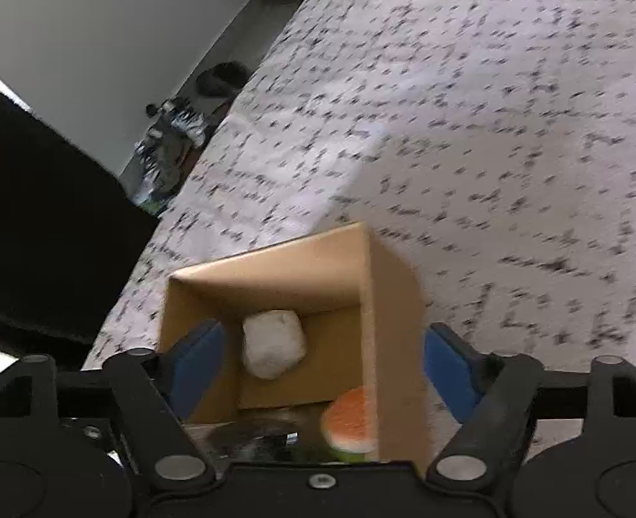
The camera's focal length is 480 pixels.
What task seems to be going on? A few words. Gripping or handling a cardboard box
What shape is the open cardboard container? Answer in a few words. Rectangular box
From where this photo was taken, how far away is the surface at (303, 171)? 444 millimetres
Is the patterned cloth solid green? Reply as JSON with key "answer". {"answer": "no"}
